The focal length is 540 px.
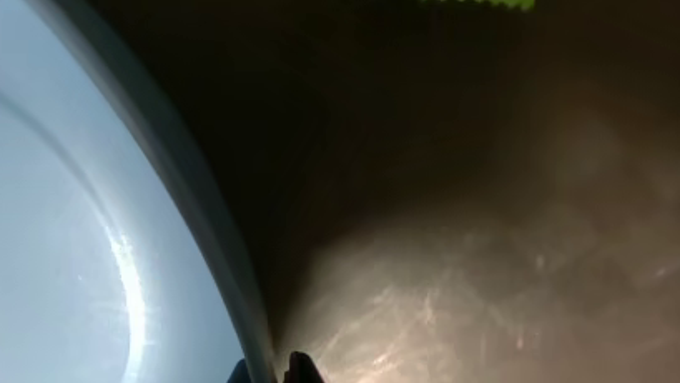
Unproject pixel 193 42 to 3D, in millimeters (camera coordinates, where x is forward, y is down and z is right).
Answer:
(104, -29, -29)

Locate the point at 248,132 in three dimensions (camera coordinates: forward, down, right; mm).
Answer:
(108, -12, -19)

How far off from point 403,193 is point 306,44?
0.03 metres

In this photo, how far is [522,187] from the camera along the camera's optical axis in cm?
10.7

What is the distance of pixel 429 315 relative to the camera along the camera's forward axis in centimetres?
11.6

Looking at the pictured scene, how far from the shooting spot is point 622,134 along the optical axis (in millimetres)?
103

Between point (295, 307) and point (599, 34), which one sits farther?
point (295, 307)

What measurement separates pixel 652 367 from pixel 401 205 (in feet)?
0.19

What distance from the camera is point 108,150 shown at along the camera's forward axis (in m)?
0.11

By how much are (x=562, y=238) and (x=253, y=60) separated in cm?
6.8

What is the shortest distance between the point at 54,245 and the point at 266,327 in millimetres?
51

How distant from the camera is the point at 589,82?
101mm

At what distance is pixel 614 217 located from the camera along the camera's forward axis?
0.351 feet

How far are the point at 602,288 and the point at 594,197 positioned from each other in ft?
0.06

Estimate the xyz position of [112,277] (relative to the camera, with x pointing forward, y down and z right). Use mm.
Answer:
(114, 19, -50)

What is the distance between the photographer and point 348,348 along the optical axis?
0.12m

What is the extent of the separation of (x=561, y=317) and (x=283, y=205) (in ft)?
0.20

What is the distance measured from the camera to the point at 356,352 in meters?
0.12

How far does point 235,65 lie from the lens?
10.5 centimetres
